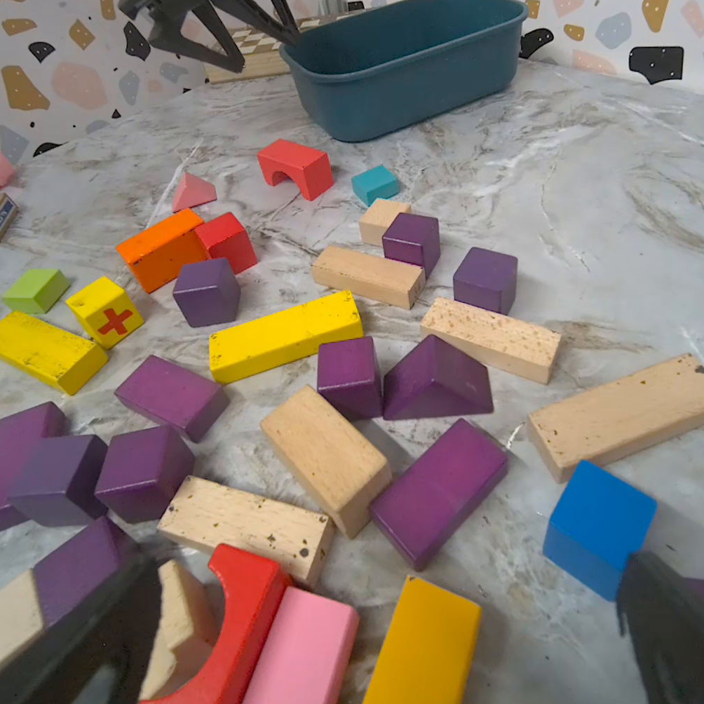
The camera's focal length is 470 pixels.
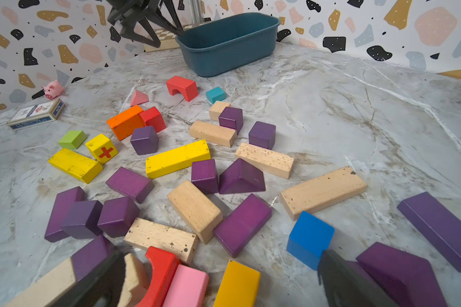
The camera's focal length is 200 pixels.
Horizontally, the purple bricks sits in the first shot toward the left.
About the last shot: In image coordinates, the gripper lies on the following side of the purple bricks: right.
